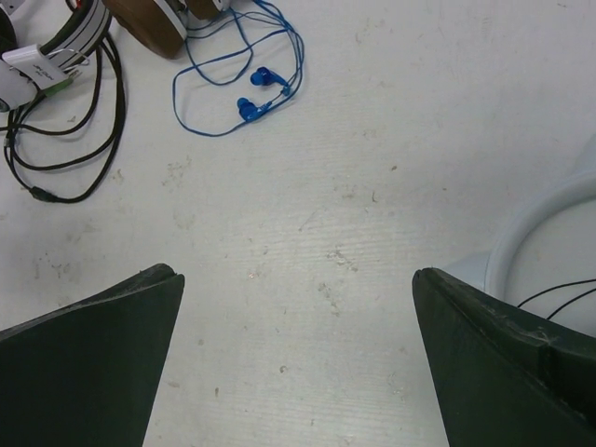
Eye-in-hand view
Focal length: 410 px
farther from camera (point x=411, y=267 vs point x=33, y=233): Point x=33, y=233.
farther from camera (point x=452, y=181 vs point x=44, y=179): Point x=44, y=179.
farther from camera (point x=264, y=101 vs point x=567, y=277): Point x=264, y=101.
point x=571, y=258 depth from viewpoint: 276 mm.
